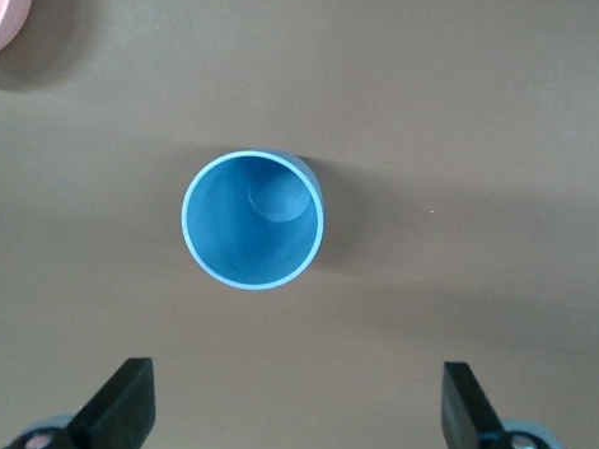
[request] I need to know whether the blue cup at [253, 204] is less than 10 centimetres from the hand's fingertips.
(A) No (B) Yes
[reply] A
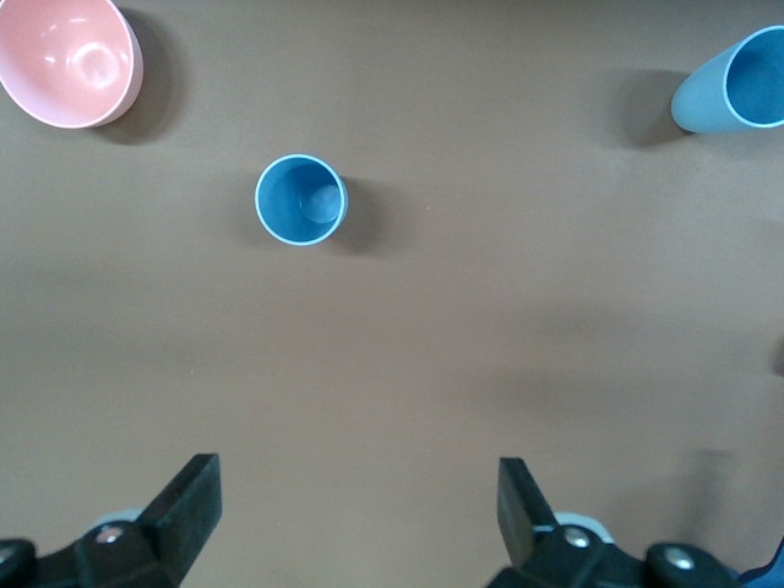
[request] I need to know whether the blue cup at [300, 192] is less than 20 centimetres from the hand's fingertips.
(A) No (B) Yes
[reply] A
